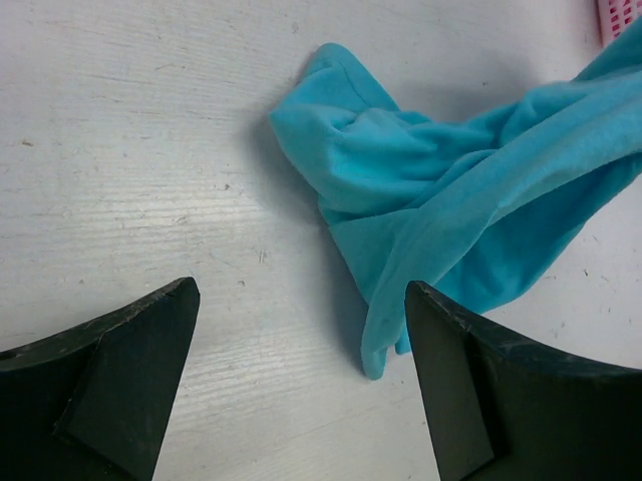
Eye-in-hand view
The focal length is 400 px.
Prompt: Please report the left/right offset of the teal cloth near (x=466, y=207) from the gripper. In cm, please. Use signs: + is left.
Response: -7.8

